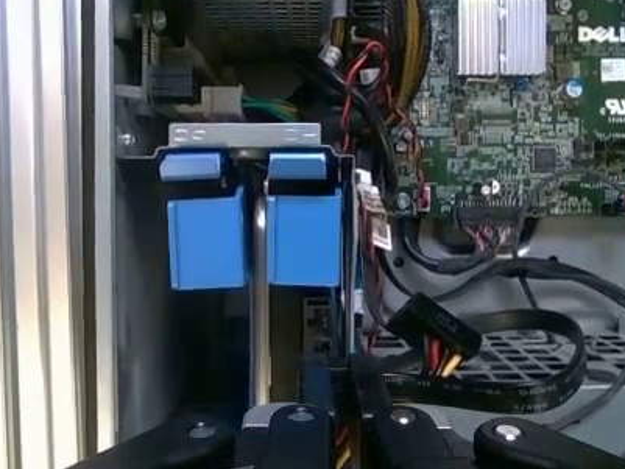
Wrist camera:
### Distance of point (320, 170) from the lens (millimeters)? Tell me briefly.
176 mm, roughly.

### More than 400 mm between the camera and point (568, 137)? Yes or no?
No.

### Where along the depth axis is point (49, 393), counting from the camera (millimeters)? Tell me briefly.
Approximately 350 mm.

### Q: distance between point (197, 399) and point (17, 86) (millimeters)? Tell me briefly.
roughly 199 mm

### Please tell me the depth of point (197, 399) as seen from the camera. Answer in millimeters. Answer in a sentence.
Its depth is about 298 mm.

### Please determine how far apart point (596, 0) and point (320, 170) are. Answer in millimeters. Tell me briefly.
Close to 221 mm.

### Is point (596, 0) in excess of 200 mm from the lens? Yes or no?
Yes.

